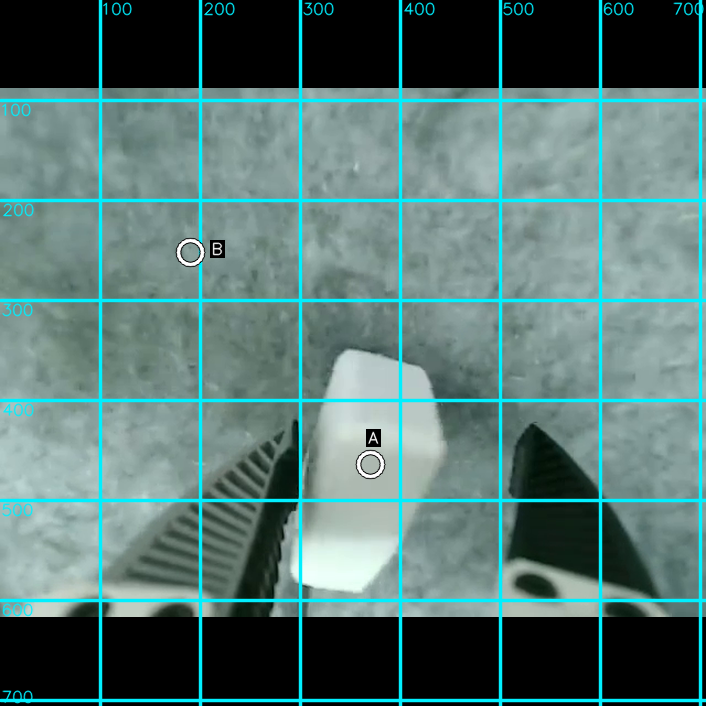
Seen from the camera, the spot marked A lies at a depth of 0.10 metres.
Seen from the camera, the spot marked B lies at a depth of 0.11 metres.
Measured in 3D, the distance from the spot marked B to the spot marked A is 0.06 metres.
